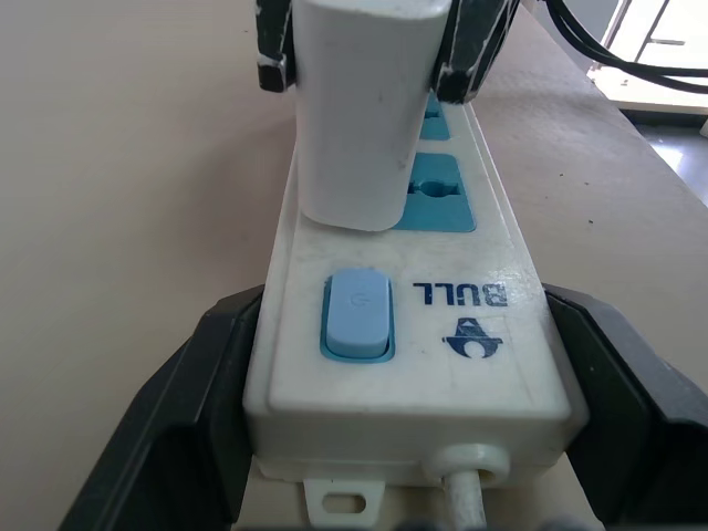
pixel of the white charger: column 361, row 111
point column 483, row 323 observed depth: 8.1 cm
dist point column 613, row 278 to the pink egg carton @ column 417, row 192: pink egg carton not found
